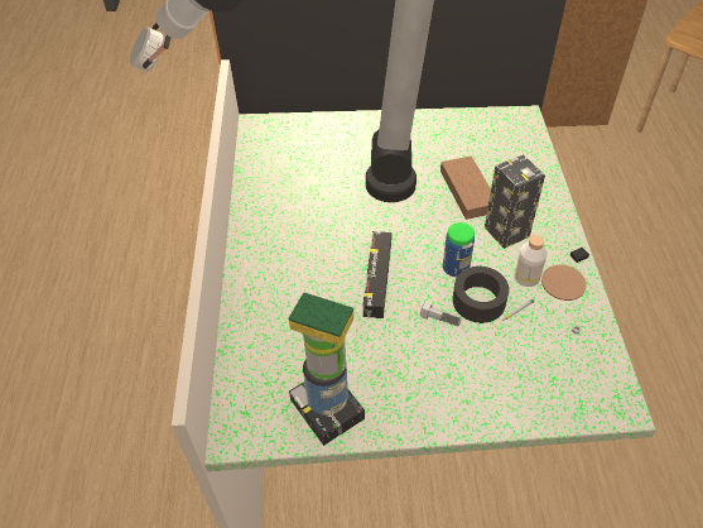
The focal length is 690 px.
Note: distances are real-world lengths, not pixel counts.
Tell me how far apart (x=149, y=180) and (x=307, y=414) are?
72.35 inches

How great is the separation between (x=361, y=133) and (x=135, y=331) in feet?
3.527

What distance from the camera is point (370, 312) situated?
141.3 centimetres

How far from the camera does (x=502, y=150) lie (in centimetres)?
175.5

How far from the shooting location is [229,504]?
1453mm

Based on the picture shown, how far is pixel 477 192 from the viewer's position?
161.1 cm

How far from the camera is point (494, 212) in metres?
1.516

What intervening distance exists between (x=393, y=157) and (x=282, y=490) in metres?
1.025

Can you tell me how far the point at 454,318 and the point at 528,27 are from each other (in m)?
0.798

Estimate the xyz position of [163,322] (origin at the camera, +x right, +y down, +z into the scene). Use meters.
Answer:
(-0.623, 0.195, 2.376)

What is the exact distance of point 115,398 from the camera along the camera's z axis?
2.197 metres

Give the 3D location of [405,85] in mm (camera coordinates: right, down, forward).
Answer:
(112, -367, 1412)

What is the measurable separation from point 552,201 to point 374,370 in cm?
63.4

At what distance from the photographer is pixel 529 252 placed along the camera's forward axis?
1.404m

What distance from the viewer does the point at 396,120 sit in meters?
1.483

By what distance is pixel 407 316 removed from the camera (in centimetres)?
142.7

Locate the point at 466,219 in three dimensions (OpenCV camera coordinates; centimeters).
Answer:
(26.8, -10.4, 159.8)
